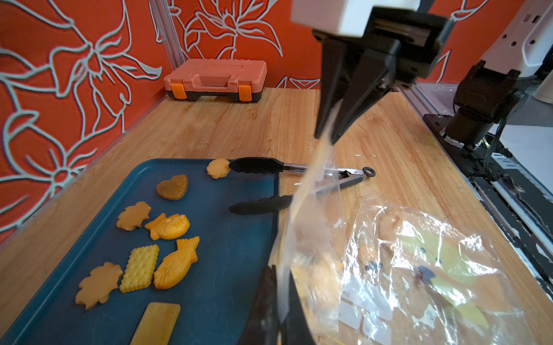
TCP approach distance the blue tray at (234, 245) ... 128 mm.
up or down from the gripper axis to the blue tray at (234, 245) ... Down.
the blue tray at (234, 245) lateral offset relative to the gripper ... Left: 62 mm.
